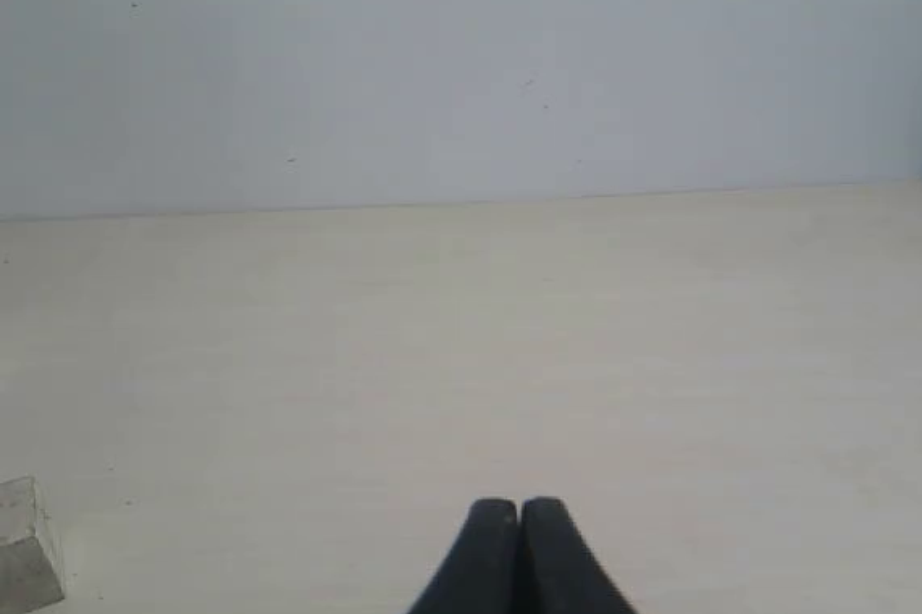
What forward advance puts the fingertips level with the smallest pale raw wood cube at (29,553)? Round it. Close to 0.17m.
